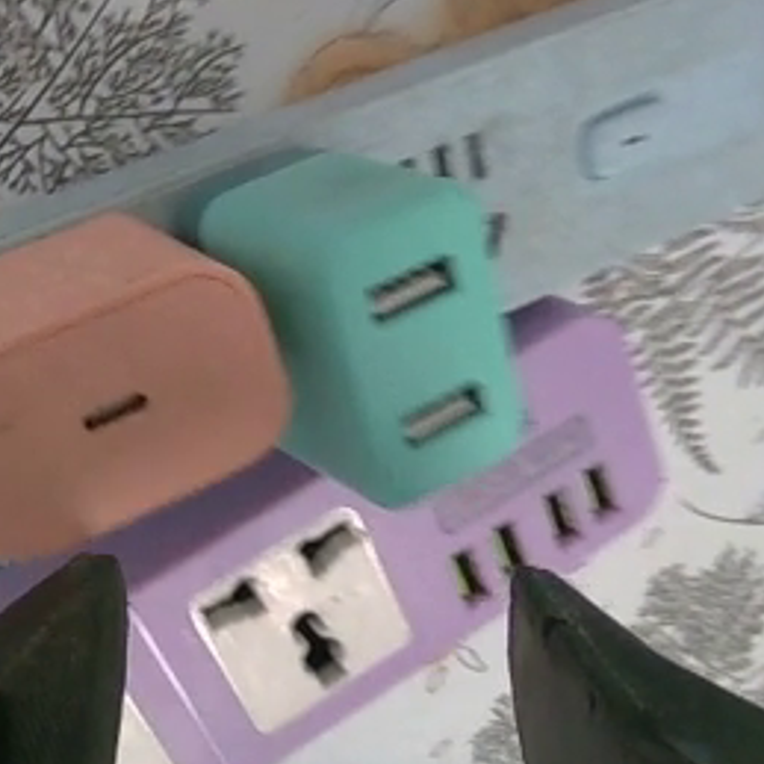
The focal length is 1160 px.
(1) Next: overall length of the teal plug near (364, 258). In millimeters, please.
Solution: 50 millimeters.
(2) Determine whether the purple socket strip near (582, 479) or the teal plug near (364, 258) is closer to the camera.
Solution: The teal plug.
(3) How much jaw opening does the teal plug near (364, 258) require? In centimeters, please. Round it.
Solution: 3 centimeters.
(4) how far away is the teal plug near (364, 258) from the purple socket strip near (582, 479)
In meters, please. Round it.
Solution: 0.10 meters.
